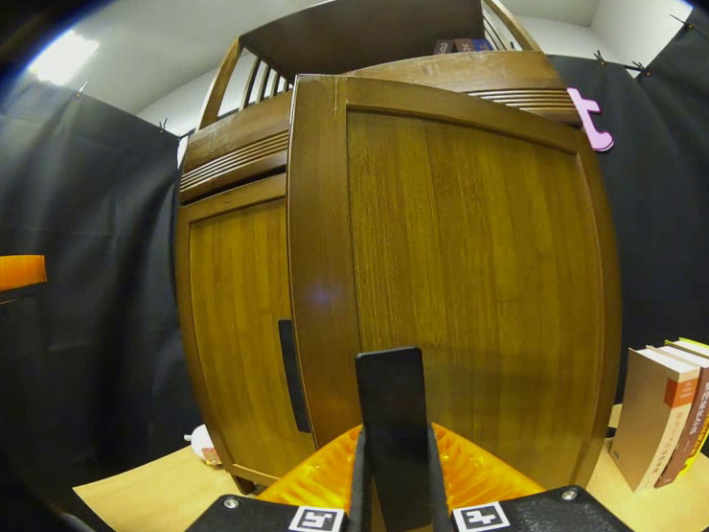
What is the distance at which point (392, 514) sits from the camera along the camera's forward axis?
0.352 ft

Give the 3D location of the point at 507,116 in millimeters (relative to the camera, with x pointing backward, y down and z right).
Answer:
(-196, -139, 116)

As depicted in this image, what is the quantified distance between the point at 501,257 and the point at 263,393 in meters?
0.34

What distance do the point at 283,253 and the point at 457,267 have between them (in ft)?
0.74

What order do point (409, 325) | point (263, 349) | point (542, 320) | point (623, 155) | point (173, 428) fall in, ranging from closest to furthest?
point (409, 325)
point (542, 320)
point (263, 349)
point (623, 155)
point (173, 428)

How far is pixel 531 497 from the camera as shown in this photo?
5.1 cm

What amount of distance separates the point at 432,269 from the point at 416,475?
13.0cm

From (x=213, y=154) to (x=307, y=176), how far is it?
13.08 inches

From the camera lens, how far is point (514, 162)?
0.639 ft

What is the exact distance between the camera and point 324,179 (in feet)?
0.54

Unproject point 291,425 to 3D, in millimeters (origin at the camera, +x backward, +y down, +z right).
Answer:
(-343, 230, -88)

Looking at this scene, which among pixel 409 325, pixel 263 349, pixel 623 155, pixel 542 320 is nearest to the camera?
pixel 409 325

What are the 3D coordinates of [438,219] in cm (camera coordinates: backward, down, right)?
(-18.0, -3.3, 5.1)

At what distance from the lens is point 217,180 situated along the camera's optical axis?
1.291 feet

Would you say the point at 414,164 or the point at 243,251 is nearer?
the point at 414,164

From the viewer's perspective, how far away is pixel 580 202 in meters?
0.21

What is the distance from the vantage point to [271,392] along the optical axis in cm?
35.5

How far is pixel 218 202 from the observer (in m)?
0.39

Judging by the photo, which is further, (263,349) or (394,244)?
(263,349)

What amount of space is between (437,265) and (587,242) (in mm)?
155

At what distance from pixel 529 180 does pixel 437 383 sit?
18.0 cm

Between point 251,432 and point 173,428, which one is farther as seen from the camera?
point 173,428

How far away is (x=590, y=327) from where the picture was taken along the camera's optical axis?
20.3 cm
